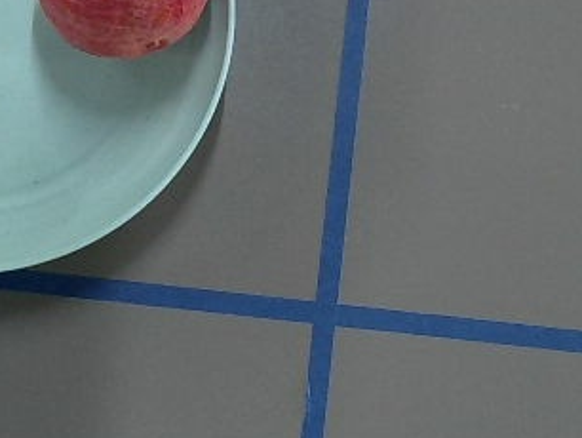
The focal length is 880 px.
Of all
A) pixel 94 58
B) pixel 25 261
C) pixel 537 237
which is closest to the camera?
pixel 25 261

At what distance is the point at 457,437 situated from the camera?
403 mm

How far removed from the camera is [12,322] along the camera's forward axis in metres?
0.382

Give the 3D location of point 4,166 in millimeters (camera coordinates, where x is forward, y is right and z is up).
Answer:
(383, -127, 24)

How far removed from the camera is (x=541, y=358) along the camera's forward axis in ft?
1.355

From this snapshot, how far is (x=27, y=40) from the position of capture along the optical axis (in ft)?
1.288

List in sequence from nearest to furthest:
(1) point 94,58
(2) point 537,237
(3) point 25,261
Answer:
(3) point 25,261 < (1) point 94,58 < (2) point 537,237

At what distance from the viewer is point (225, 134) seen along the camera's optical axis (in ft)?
1.332

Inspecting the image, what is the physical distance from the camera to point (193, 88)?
38.7cm

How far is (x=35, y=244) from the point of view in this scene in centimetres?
36.7

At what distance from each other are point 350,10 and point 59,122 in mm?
144

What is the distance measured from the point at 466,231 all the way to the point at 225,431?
0.144 m

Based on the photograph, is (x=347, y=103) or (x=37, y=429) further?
(x=347, y=103)

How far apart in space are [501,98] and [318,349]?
14.4 cm

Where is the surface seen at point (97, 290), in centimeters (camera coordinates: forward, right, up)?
(38.9, -8.7, -3.2)

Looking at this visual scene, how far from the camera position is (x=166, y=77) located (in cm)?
39.2

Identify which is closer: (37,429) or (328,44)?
(37,429)

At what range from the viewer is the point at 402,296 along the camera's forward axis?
408mm

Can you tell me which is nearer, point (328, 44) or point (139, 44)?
point (139, 44)

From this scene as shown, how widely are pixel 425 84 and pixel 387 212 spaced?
0.062 m

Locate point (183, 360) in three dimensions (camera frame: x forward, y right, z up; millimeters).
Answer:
(390, -48, -64)

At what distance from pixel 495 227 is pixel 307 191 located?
0.290 feet

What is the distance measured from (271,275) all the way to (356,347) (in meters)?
0.051
